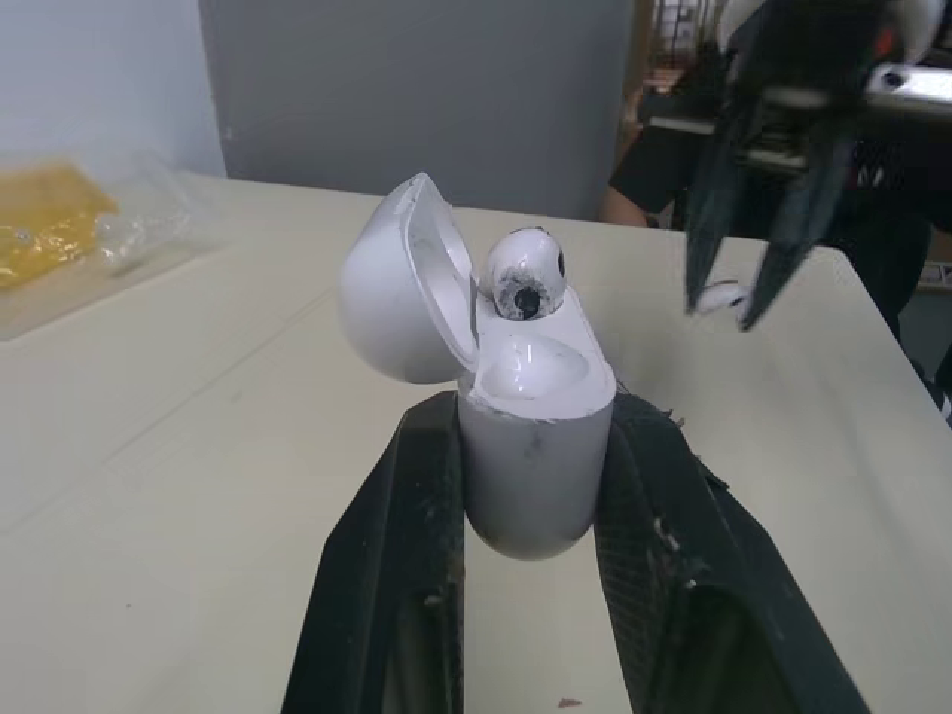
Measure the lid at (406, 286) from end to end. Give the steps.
Real size ≈ 2.8 cm
Opposite edges: (404, 184), (409, 381)
Size in pixels = √((409 − 404)² + (381 − 184)²) = 197 px
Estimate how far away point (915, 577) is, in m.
0.220
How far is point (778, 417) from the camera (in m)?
0.309
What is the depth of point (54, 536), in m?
0.230
